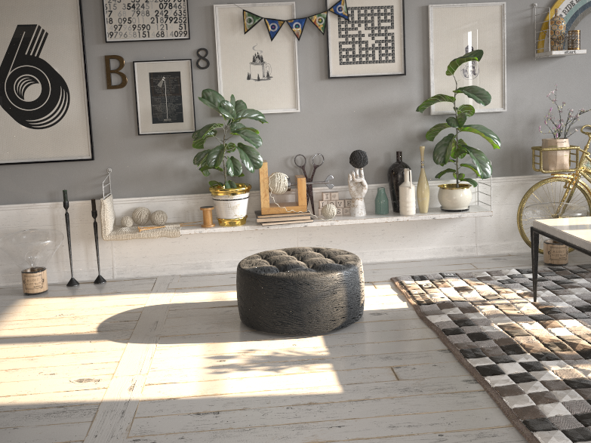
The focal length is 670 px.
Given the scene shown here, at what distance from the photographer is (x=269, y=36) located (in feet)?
15.4

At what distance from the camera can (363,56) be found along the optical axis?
4822 mm

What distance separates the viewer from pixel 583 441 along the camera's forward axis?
240 centimetres

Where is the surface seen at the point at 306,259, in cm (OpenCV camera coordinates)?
(6, 21, 385)

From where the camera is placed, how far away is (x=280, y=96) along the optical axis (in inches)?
190

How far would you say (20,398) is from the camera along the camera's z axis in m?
3.00

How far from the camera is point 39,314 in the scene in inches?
165

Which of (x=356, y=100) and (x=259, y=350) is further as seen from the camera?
(x=356, y=100)

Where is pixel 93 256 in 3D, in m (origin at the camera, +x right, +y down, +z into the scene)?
(-1.49, 0.25, 4.93)

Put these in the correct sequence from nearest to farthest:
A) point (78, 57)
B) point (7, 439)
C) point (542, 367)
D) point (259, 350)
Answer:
point (7, 439) < point (542, 367) < point (259, 350) < point (78, 57)

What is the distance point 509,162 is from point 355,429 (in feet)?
10.2

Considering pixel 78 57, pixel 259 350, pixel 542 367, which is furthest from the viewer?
pixel 78 57

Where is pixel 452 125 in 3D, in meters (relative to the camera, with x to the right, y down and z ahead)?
(1.09, -0.66, 4.60)

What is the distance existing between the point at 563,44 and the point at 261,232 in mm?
2611

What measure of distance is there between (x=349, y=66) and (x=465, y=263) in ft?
5.49

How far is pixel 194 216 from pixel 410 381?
2432 mm

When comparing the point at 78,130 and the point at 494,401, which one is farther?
the point at 78,130

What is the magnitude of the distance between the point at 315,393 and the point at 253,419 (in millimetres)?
332

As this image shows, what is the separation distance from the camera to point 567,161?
486 centimetres

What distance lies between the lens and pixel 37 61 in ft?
15.2

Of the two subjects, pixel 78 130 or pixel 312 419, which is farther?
pixel 78 130

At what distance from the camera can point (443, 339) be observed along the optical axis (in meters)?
3.45

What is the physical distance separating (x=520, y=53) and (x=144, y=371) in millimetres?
3548
